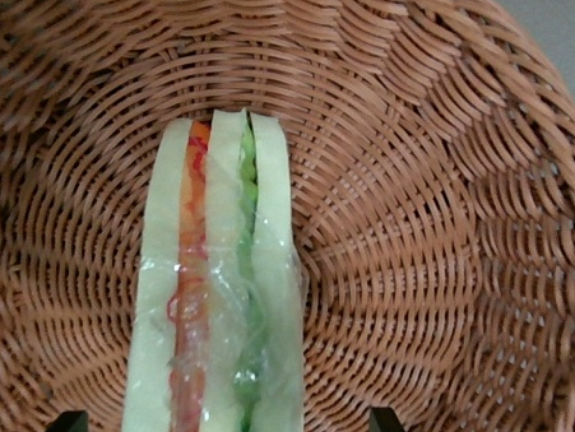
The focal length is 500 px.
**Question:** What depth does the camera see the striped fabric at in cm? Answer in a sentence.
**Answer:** I don't see any striped fabric in this image.

